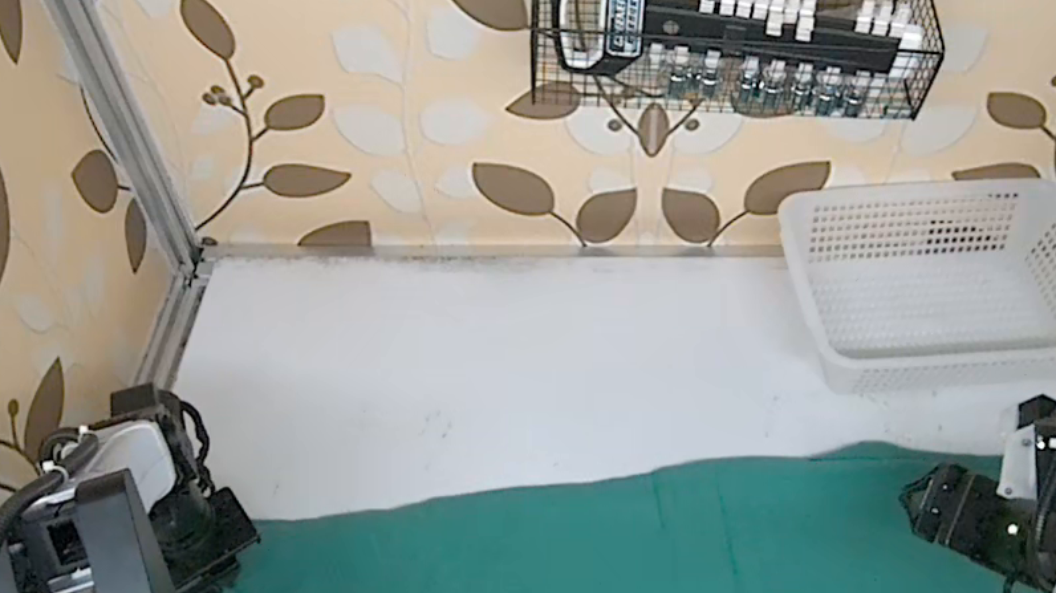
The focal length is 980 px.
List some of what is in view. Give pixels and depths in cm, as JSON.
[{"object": "white plastic laundry basket", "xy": [981, 281], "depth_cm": 119.8}, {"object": "black handheld tool in basket", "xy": [608, 15], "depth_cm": 86.1}]
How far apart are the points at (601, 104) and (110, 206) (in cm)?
57.3
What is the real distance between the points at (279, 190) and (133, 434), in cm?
57.3
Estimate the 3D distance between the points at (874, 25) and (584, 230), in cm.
49.4
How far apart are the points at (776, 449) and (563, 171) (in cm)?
41.1
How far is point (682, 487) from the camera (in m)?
1.00
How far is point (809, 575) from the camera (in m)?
0.95
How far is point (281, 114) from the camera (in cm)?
110.7
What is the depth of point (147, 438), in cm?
69.4
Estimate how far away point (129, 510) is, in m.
0.53
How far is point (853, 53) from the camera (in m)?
0.84
